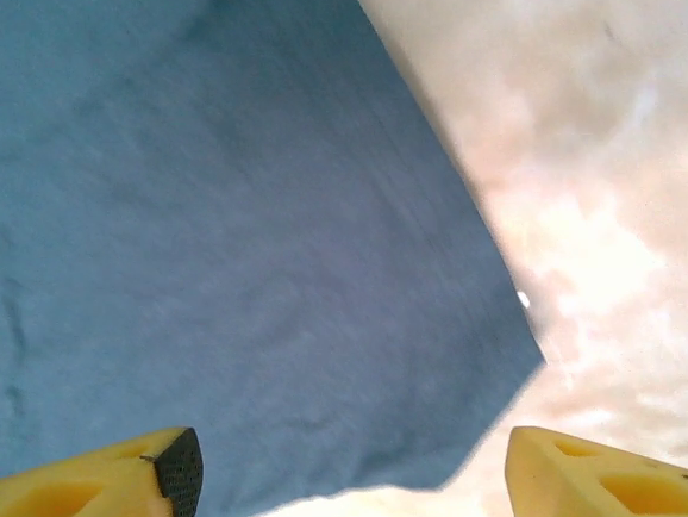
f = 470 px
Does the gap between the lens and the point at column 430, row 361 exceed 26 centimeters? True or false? False.
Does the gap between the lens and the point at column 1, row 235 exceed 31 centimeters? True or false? False.
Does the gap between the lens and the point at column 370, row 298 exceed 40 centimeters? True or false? False.
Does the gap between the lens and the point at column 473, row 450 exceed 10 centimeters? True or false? True.
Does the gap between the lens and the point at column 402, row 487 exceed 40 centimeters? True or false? False.
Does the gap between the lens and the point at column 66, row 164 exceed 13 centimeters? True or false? True.
